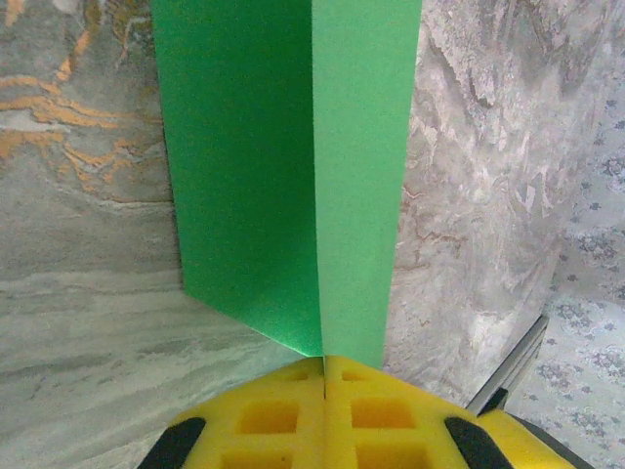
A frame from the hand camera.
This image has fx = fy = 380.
Is the green paper at (287, 165) less than 4 inches from where the fingers end? Return a boolean. True
